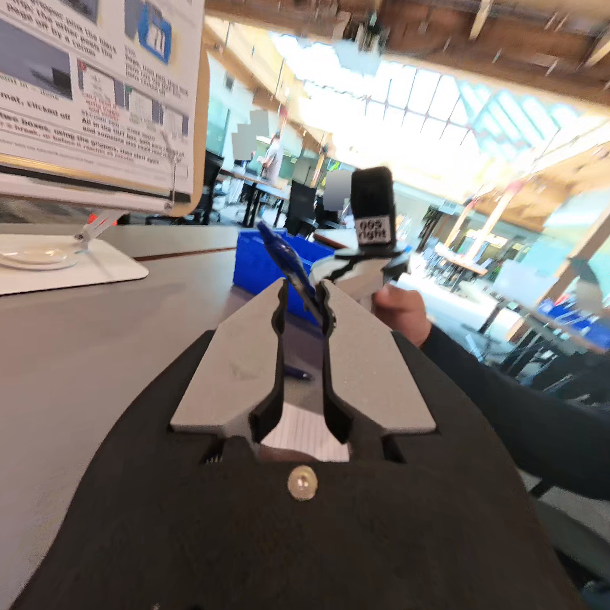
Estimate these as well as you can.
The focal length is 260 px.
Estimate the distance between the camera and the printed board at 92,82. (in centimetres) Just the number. 25.6
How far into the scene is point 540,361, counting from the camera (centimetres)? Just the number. 293.4
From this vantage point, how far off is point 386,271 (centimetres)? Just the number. 20.7
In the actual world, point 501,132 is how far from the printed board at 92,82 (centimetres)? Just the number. 650.4
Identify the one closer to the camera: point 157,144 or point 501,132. point 157,144
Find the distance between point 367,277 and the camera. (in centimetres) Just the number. 19.5
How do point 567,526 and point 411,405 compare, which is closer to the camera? point 411,405
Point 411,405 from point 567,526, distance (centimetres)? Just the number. 66.9
